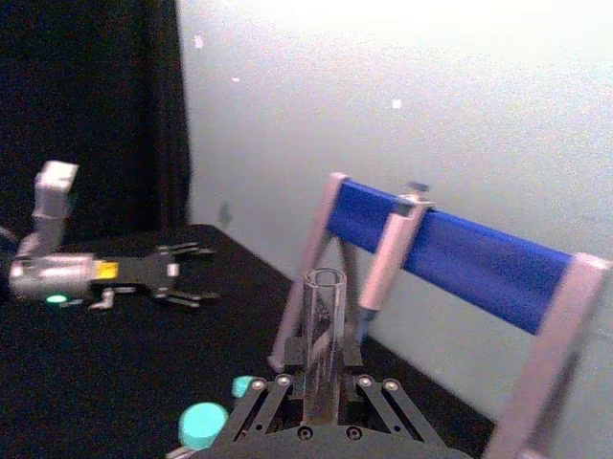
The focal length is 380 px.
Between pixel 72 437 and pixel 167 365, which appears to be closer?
pixel 72 437

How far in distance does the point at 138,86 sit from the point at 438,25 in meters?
0.793

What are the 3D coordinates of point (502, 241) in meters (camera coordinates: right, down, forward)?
(0.169, 0.010, 0.320)

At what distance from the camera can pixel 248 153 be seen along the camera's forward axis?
0.819 metres

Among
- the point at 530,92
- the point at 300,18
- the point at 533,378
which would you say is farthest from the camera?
the point at 300,18

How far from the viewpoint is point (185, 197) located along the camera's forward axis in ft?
3.603

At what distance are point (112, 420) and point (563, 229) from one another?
529 mm

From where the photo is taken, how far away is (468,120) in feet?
1.433

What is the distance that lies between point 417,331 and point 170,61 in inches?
34.53

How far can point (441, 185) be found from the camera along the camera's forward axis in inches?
18.86

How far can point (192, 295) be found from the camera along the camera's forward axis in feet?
1.526

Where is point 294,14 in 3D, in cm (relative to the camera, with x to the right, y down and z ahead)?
(-1.6, -36.3, 63.1)

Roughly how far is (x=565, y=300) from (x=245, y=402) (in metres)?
0.262

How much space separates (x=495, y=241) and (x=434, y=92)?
22.9 cm

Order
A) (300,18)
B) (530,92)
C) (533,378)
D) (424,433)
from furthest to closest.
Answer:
(300,18), (530,92), (533,378), (424,433)

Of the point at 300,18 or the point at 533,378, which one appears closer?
the point at 533,378

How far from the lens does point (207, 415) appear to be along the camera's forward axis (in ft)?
0.968

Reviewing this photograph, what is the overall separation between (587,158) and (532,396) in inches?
9.00

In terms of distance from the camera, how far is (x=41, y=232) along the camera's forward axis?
0.381 metres

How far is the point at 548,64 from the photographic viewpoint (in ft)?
1.203

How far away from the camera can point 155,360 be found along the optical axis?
0.518 meters

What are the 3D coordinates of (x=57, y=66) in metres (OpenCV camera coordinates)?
(-0.558, -0.371, 0.846)

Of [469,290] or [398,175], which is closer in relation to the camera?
[469,290]
